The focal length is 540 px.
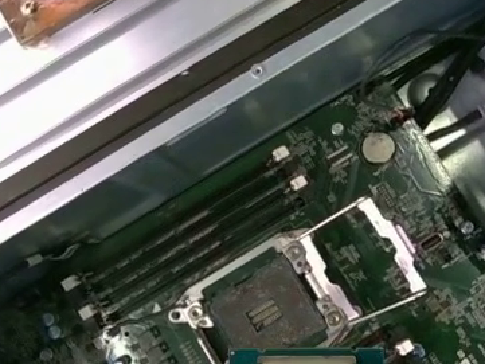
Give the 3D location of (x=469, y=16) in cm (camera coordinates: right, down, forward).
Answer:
(14.3, -10.4, 33.0)

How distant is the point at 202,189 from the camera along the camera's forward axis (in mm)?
334

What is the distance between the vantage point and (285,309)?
0.32m

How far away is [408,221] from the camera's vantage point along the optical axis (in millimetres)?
324

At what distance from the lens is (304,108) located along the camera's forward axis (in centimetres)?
32.0

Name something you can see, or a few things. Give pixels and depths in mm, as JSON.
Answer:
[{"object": "thin silver-framed cpu cover", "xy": [375, 255], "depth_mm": 323}]

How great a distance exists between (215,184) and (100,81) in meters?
0.11

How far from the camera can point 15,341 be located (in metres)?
0.33

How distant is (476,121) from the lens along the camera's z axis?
342 millimetres

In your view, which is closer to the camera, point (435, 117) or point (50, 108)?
point (435, 117)

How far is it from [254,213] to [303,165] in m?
0.04

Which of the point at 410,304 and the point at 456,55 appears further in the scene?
the point at 456,55

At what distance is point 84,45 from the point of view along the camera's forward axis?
1.229 feet

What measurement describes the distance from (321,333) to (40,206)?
0.633 feet

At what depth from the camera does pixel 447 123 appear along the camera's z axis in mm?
346

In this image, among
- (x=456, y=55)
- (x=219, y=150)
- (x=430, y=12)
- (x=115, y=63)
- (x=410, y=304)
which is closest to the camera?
(x=430, y=12)

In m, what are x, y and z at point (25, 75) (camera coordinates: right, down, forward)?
(-0.148, -0.072, 0.376)

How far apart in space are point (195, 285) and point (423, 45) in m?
0.21
